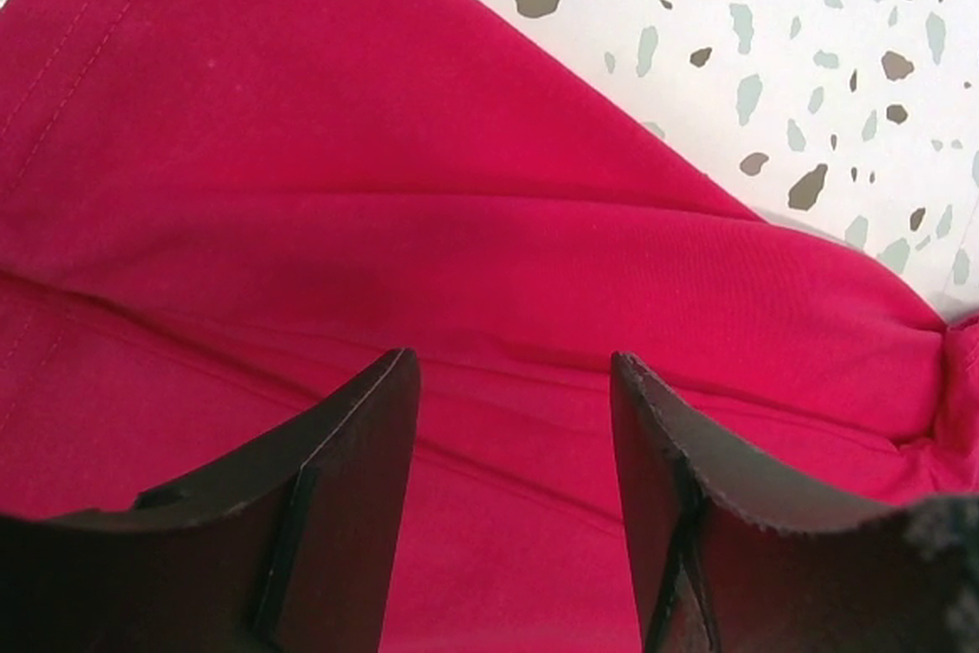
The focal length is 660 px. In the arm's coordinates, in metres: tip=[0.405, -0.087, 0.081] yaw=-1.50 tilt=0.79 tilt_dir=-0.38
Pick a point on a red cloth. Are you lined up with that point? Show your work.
Red cloth: at (504, 267)
Going straight down, the gripper lands at: (434, 304)
Error right in the picture ≈ 0.024 m
Error up in the picture ≈ 0.009 m
Picture right, in the arm's axes = (cos(yaw), sin(yaw)) = (cos(-1.50), sin(-1.50)) = (0.071, -0.997)
Picture up, in the arm's axes = (-sin(yaw), cos(yaw)) = (0.997, 0.071)
Move = error right · picture right + error up · picture up = 0.024 · (0.071, -0.997) + 0.009 · (0.997, 0.071) = (0.011, -0.023) m
Goal = tip + move = (0.405, -0.087) + (0.011, -0.023) = (0.416, -0.110) m
Length of the move = √(0.011² + (-0.023)²) = 0.025 m
Lined up (within 0.02 m)? 0.025 ≥ 0.02, so no
